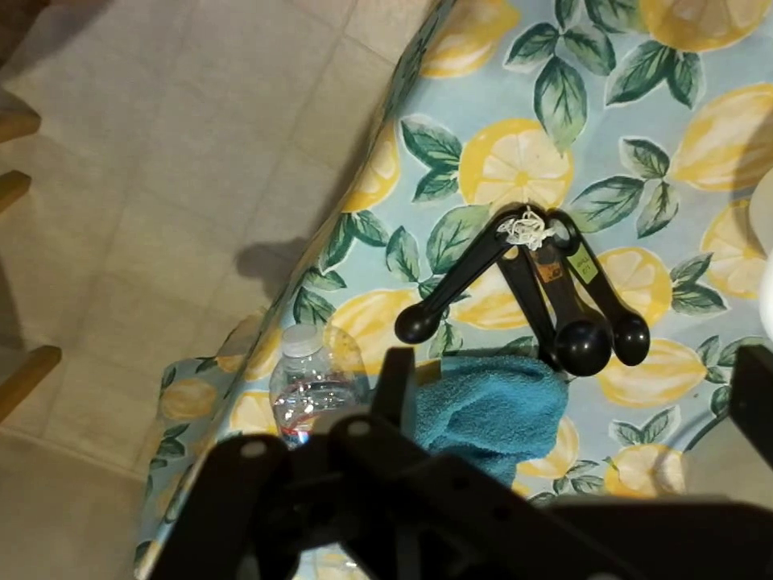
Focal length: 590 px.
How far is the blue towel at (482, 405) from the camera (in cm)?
46.8
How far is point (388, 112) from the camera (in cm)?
42.8
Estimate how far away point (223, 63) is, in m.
1.064
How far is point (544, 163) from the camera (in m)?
0.379
